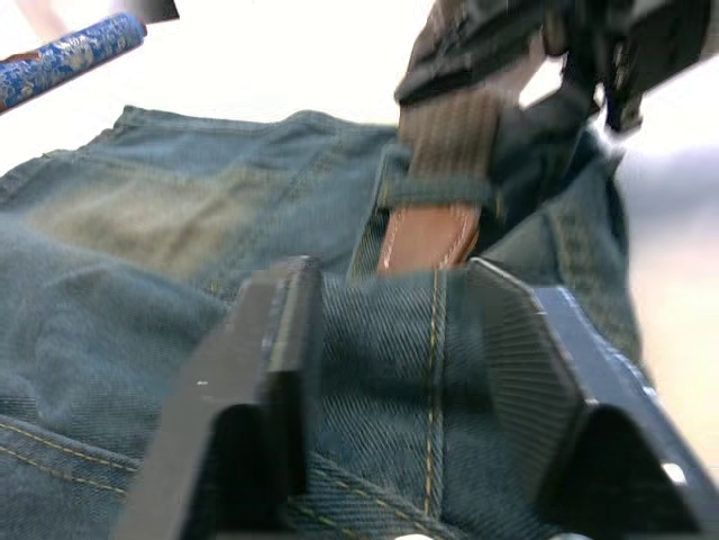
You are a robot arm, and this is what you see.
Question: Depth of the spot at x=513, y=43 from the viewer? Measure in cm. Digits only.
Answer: 16.6

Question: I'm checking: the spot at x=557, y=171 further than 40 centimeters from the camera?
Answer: nope

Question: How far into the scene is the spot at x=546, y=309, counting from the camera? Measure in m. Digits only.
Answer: 0.070

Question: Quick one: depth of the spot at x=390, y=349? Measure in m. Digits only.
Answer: 0.111

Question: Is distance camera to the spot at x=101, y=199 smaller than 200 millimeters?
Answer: nope

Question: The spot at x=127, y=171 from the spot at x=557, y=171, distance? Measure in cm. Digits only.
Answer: 26.4

